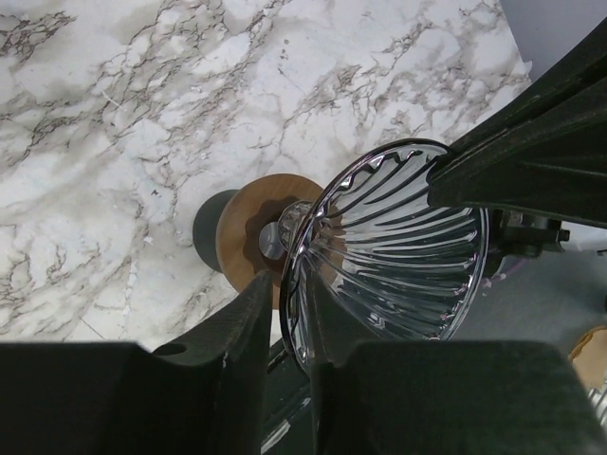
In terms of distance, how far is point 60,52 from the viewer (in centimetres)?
32.9

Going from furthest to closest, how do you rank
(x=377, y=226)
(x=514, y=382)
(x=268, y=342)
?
(x=377, y=226) > (x=268, y=342) > (x=514, y=382)

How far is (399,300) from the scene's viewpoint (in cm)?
18.2

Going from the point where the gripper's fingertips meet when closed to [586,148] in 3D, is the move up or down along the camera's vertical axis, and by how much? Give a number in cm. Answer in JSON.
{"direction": "up", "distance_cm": 4.8}

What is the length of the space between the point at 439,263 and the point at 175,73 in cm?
32.5

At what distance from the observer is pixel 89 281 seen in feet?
1.129

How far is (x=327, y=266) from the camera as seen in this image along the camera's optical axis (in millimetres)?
176

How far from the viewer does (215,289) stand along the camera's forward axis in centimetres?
39.5

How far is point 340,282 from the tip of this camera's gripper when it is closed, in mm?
38

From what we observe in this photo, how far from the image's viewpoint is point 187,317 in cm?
38.3

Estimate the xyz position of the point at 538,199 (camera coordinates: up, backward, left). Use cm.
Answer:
(1.3, -14.7, -9.2)

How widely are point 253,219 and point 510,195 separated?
164 millimetres

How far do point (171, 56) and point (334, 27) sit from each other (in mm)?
200

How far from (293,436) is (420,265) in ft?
1.147

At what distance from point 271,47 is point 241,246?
0.879 feet

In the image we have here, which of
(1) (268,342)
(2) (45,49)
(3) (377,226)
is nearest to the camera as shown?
(1) (268,342)

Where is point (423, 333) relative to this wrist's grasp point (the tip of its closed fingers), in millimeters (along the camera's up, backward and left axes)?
(-30, -29, -63)

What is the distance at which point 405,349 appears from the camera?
3.4cm

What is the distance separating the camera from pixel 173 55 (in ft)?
1.213

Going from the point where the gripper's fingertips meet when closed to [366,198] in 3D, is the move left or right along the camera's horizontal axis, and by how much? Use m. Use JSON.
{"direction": "right", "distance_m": 0.032}

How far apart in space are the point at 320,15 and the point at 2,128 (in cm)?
34.7

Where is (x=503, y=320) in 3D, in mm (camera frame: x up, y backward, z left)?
(-142, -589, -314)

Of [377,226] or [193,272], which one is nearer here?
[377,226]

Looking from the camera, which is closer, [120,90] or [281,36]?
[120,90]

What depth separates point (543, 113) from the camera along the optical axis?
5.08 inches

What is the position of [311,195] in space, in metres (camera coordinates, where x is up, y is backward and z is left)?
(0.028, -0.282, -0.004)

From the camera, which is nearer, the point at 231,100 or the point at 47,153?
the point at 47,153
